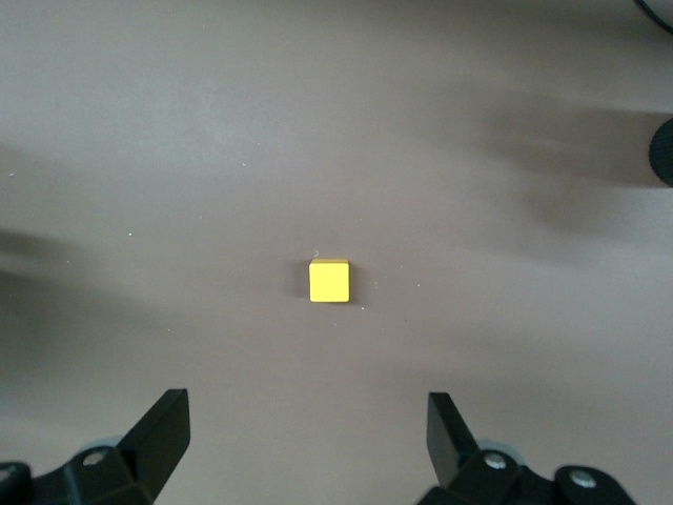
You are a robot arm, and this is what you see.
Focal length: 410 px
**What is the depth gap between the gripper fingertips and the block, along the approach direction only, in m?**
Approximately 0.352 m

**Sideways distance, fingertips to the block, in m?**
0.002 m to the right

